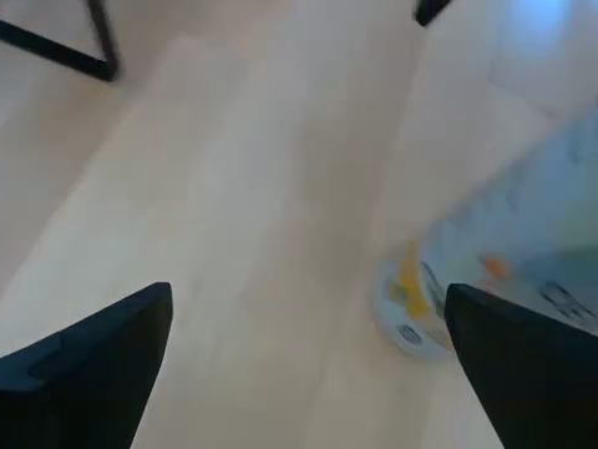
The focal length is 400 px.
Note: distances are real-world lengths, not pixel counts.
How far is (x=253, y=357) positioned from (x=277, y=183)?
0.283 feet

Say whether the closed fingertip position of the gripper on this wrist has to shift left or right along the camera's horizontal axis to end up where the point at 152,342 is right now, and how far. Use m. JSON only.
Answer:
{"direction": "left", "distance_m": 0.036}

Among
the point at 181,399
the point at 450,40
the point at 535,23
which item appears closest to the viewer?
the point at 181,399

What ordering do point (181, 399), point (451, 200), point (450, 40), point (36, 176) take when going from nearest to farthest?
point (181, 399) < point (36, 176) < point (451, 200) < point (450, 40)

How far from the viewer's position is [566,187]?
10.9 centimetres

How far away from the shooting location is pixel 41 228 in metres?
0.17

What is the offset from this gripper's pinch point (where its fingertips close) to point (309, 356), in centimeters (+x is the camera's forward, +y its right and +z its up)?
(6.9, 0.2, -3.8)

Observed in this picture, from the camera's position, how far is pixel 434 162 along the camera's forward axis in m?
0.23

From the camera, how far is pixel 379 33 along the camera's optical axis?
0.27 metres

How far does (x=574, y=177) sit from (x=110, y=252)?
17.3cm

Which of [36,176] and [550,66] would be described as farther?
[550,66]

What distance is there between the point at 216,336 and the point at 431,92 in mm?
192

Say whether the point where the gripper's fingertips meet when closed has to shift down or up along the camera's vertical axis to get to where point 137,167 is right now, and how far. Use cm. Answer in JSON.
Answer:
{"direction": "up", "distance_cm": 4.9}

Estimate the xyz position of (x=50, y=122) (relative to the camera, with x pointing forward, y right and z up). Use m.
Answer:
(0.195, -0.126, 0.052)

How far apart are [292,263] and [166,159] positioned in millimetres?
83

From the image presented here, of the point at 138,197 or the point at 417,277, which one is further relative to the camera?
the point at 138,197

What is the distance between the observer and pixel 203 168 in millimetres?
203

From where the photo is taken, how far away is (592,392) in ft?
0.22

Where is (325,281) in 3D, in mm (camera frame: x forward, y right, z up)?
(194, 12, -27)

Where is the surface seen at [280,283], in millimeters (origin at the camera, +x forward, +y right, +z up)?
(189, -9, -28)

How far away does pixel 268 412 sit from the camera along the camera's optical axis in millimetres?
167

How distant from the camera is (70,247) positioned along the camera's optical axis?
0.17 metres

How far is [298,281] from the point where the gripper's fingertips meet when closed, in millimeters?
82

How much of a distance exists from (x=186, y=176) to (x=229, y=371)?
0.314 feet

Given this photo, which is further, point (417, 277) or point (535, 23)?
point (535, 23)

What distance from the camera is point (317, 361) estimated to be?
0.18 metres

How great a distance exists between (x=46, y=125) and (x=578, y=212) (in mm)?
222
